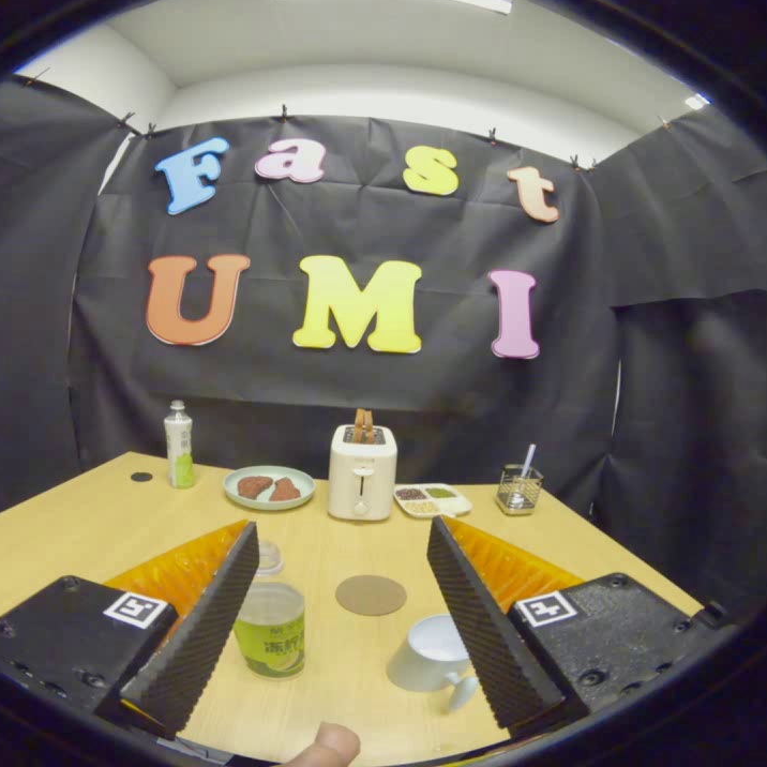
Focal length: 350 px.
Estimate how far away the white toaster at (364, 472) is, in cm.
62.5
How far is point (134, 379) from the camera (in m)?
0.825
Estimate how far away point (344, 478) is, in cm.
58.8
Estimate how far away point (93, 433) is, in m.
0.810
